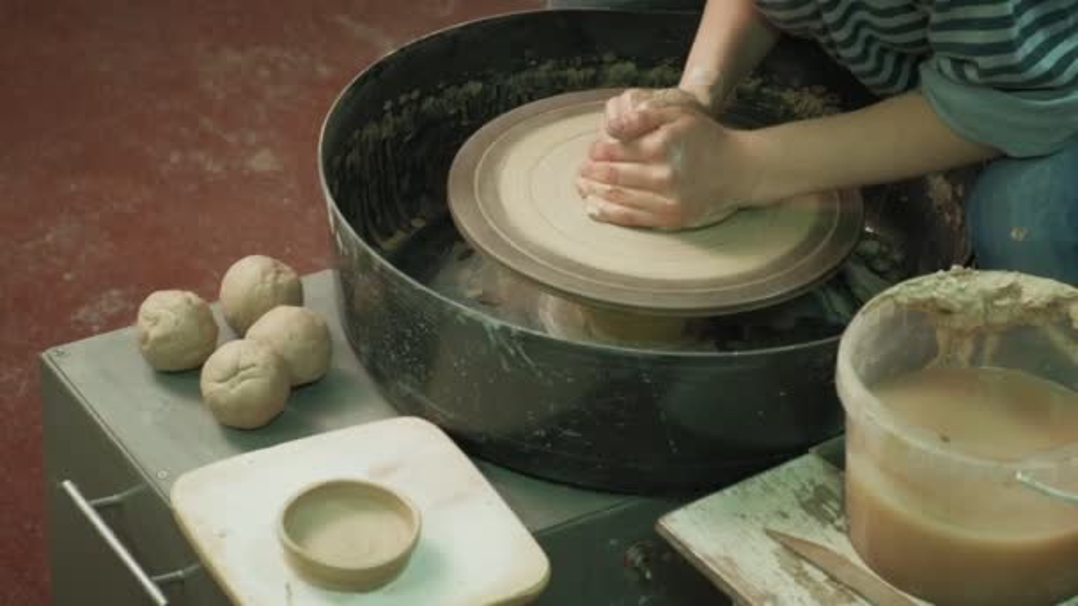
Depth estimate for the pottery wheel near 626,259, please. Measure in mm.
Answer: 1883 millimeters.
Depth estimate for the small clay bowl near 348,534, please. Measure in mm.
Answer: 1663 millimeters.
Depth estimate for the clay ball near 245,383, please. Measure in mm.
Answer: 1829 millimeters.
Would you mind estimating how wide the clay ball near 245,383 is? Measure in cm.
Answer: 7.1 centimeters.
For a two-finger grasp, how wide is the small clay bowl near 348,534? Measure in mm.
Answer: 100 millimeters.
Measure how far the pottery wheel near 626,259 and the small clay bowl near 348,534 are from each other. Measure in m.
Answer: 0.365 meters.
